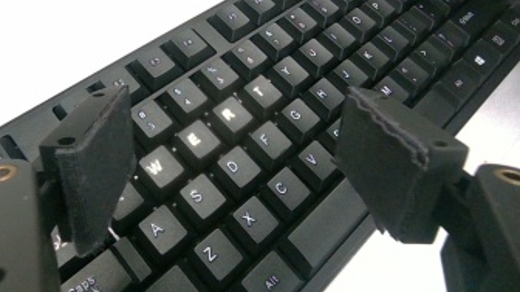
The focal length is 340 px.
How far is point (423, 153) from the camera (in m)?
0.076
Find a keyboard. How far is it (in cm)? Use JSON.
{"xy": [242, 226], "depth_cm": 12.3}
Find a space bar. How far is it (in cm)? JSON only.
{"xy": [313, 243], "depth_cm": 12.5}
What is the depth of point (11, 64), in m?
0.163
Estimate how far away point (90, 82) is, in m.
0.144
